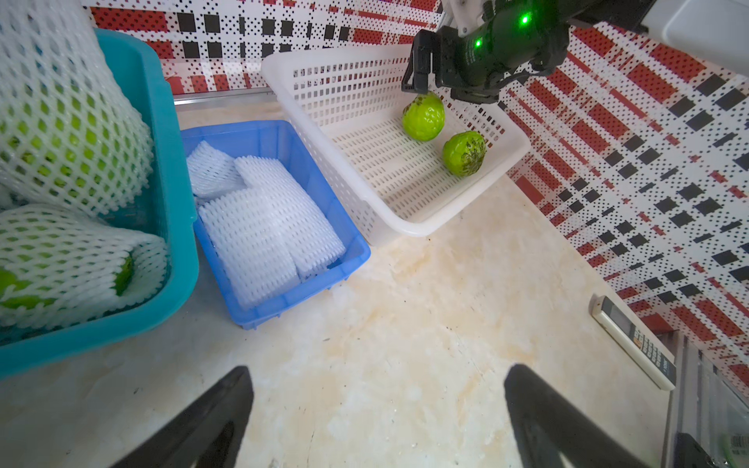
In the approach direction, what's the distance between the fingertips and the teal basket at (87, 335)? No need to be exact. Approximately 3 centimetres
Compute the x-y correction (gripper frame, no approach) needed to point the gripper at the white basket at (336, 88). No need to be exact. 6 centimetres left and 9 centimetres up
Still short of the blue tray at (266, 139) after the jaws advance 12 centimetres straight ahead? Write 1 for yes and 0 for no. 1
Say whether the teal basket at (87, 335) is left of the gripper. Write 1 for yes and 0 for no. 1
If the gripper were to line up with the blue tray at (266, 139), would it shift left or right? Left
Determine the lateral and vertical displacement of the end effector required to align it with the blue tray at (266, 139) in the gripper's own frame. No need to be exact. 13 centimetres left and 4 centimetres up
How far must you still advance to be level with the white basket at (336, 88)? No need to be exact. Approximately 37 centimetres
